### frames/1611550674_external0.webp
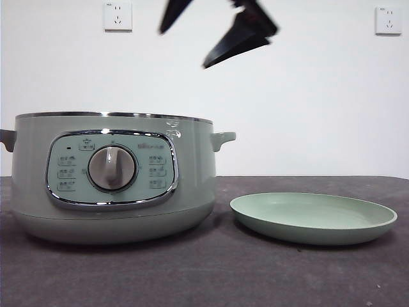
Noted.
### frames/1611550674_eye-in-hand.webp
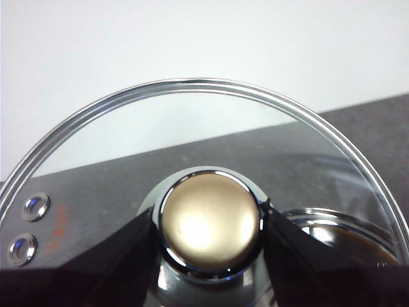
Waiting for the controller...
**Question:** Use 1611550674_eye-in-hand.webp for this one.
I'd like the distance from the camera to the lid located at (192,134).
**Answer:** Roughly 81.6 centimetres.

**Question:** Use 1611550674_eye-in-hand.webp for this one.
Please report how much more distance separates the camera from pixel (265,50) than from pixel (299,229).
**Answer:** 63.7 centimetres.

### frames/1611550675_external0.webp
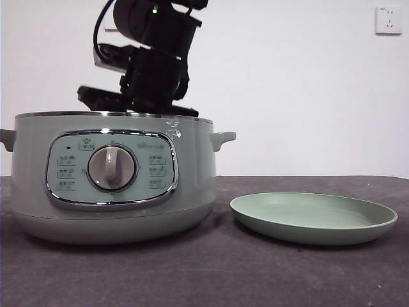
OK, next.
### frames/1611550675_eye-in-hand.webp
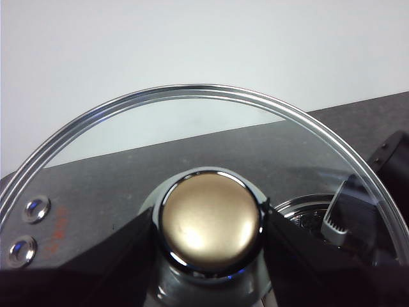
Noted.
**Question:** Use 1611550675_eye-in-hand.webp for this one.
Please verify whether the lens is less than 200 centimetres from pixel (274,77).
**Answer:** yes

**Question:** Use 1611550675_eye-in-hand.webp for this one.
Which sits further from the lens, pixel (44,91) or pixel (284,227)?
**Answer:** The farther one is pixel (44,91).

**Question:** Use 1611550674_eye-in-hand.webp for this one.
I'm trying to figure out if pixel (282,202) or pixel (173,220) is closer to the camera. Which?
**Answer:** Pixel (173,220).

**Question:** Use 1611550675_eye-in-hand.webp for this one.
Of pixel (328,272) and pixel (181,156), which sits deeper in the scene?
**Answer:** That would be pixel (181,156).

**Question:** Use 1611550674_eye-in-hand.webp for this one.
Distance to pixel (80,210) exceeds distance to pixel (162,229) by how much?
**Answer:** Around 56.7 centimetres deeper.

